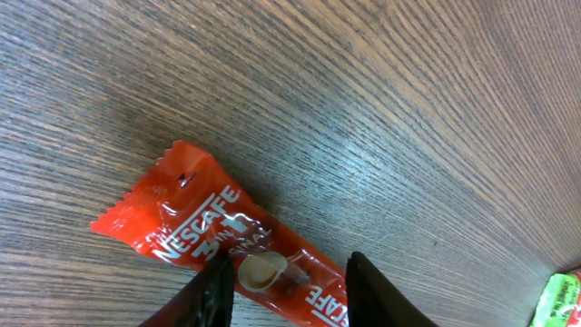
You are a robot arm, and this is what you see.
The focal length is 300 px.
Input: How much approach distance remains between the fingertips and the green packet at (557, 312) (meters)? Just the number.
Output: 0.13
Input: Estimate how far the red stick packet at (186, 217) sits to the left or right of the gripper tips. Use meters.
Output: left by 0.03
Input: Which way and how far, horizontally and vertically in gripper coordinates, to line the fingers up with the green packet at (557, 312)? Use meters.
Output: right by 0.28; down by 0.20
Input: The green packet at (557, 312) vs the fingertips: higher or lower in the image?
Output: lower
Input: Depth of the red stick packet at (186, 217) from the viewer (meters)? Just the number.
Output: 0.08
